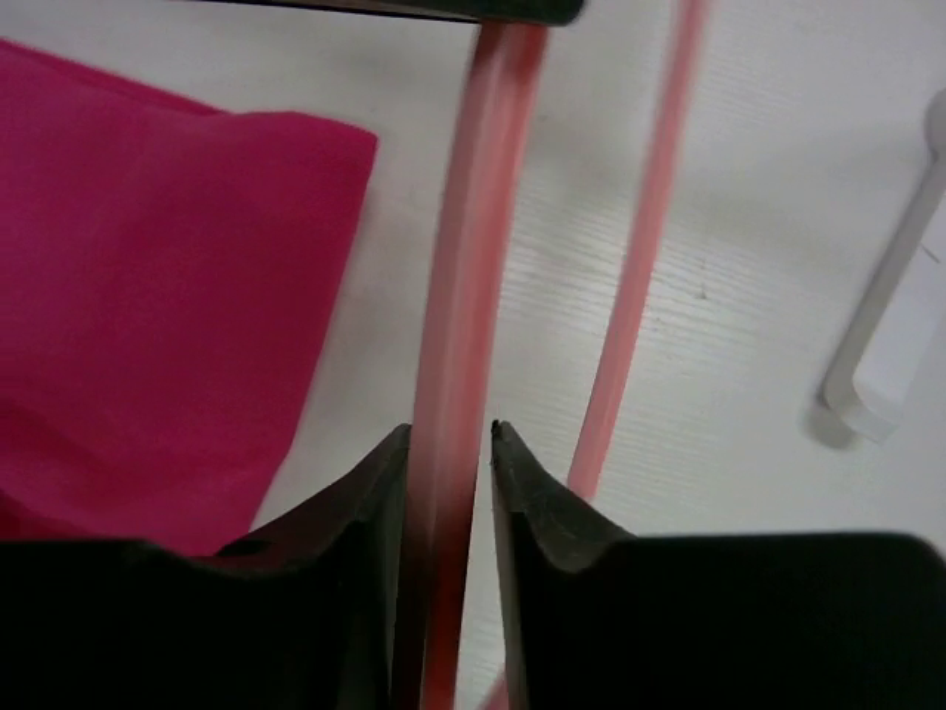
How far is it from the fingertips to the cloth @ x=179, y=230?
1. 17.5 centimeters
2. 37.9 centimeters
Answer: 1.
